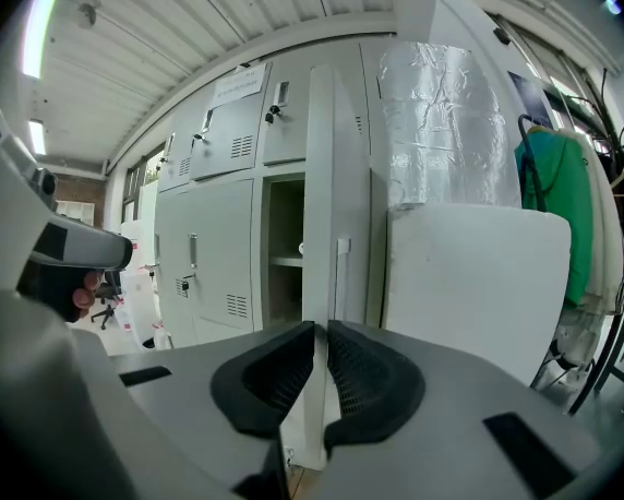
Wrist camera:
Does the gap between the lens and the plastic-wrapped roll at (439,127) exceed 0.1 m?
yep

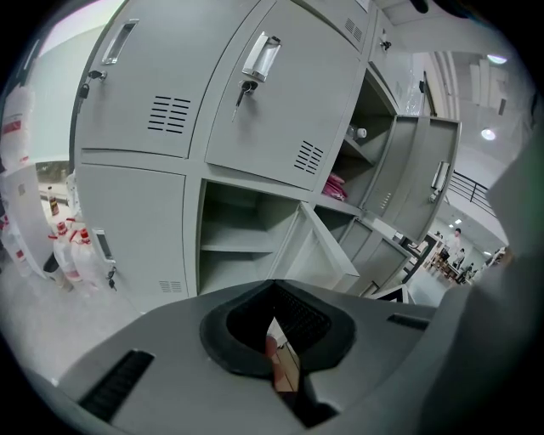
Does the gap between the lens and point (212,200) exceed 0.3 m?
yep

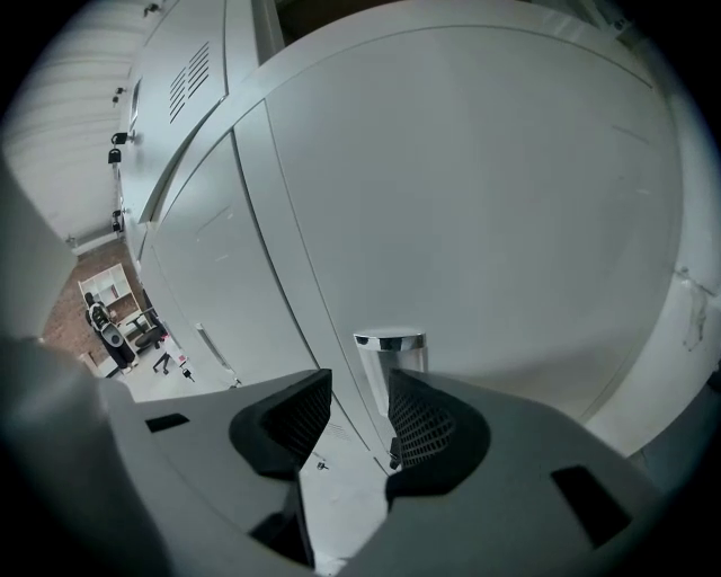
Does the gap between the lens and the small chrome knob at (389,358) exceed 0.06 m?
yep

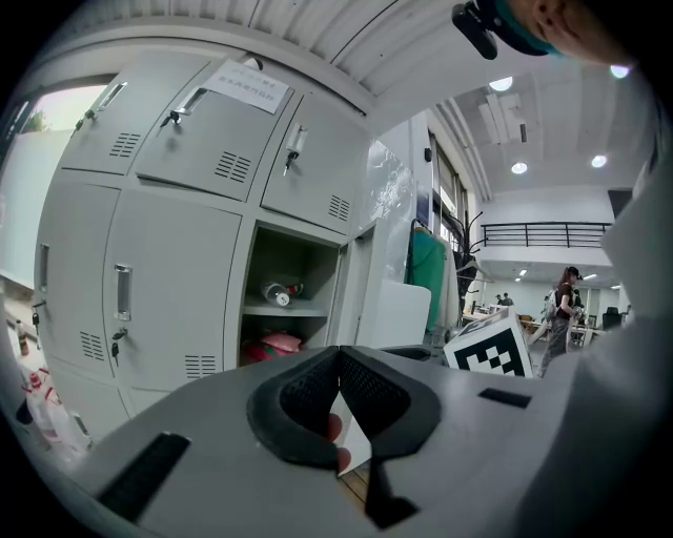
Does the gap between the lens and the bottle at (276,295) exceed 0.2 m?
yep

